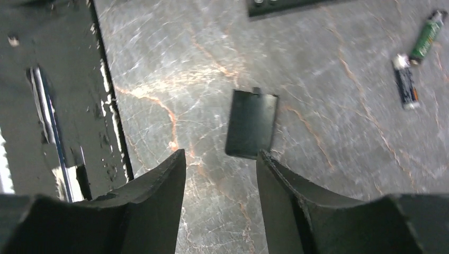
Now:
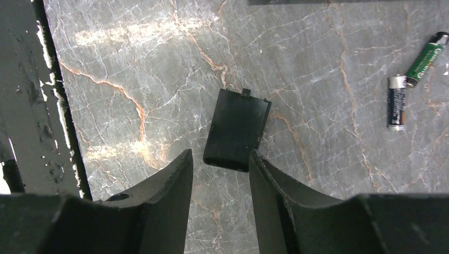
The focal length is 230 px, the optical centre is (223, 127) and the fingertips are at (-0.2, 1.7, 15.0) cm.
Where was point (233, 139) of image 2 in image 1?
[249, 131]
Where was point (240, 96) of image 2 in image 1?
[251, 94]
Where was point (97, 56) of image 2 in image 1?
[139, 78]
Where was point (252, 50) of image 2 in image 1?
[257, 56]
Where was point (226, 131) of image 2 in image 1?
[242, 126]
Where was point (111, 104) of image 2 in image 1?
[150, 113]
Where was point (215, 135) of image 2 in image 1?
[233, 131]
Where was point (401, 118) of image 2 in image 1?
[413, 96]
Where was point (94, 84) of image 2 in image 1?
[137, 99]
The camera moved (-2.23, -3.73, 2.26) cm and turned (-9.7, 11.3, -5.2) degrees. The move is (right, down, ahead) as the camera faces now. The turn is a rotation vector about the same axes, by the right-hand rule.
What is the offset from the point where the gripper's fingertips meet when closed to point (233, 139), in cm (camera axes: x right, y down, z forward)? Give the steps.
In image 1: (249, 131)
Lens distortion: small
Without the rotation = (249, 131) rotated by (9.7, -11.3, 5.2) degrees = (205, 92)
Disparity in y = 92 - 139 = -47 px
Pixels from centre = 92 - 127 = -35 px
Depth = (focal length · move down - pixels from centre · move ahead) / disparity = (230 · (-3.73) - (-35) · 2.26) / (-47) = (-857.9 - (-79.1)) / (-47) = -778.8 / (-47) = 16.6 cm
Right of the camera = (x - centre x) · depth / focal length = (233 - 223) · 16.6 / 230 = 0.7 cm
Down from the camera = (y - centre y) · depth / focal length = (139 - 127) · 16.6 / 230 = 0.9 cm
Offset = (right, down, depth) - fingertips = (0.7, 0.9, 16.6) - (-0.2, 1.7, 15.0) = (0.9, -0.8, 1.6) cm
If I closed now, would that point be between the fingertips? no
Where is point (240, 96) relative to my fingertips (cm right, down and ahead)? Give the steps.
In image 1: (251, 94)
Lens distortion: small
Without the rotation = (251, 94) rotated by (9.7, -11.3, 5.2) degrees = (210, 54)
Disparity in y = 54 - 96 = -42 px
Pixels from centre = 54 - 127 = -73 px
Depth = (focal length · move down - pixels from centre · move ahead) / disparity = (230 · (-3.73) - (-73) · 2.26) / (-42) = (-857.9 - (-164.98)) / (-42) = -692.92 / (-42) = 16.5 cm
Right of the camera = (x - centre x) · depth / focal length = (240 - 223) · 16.5 / 230 = 1.2 cm
Down from the camera = (y - centre y) · depth / focal length = (96 - 127) · 16.5 / 230 = -2.2 cm
Offset = (right, down, depth) - fingertips = (1.2, -2.2, 16.5) - (-0.2, 1.7, 15.0) = (1.4, -3.9, 1.5) cm
If I closed now, would that point be between the fingertips? no
